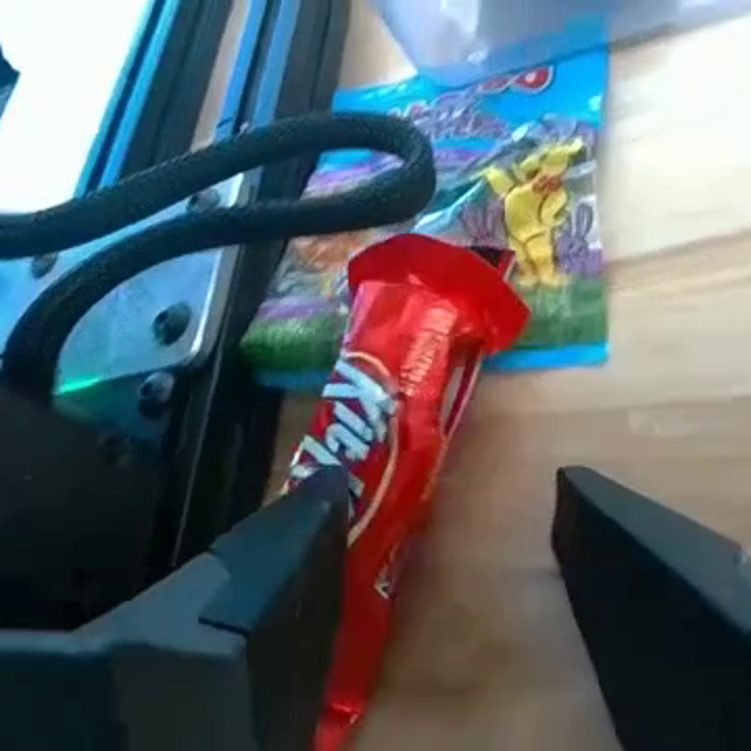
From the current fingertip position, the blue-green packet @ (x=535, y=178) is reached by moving 1 inch to the right, 2 inches up and 2 inches forward.
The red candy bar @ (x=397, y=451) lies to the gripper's left.
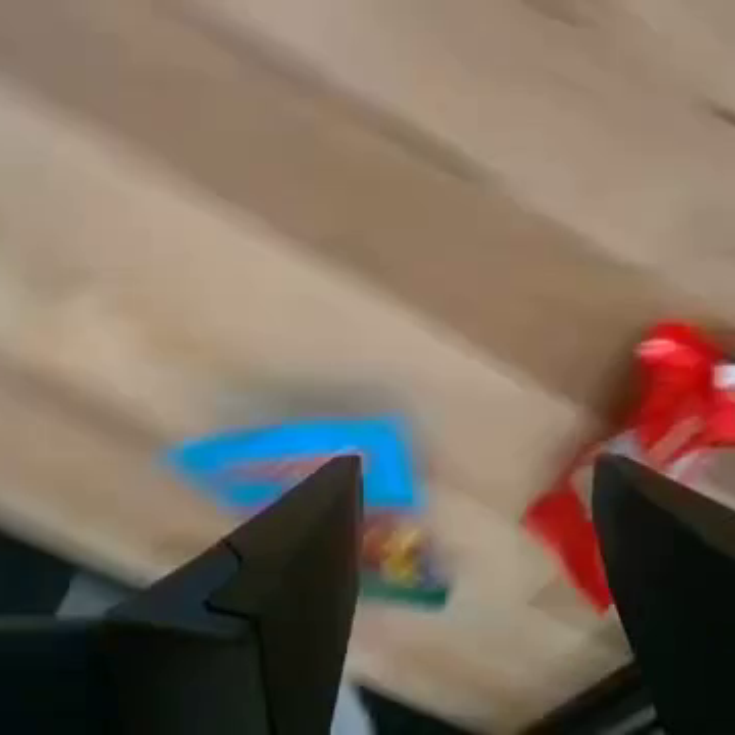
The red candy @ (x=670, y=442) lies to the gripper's right.
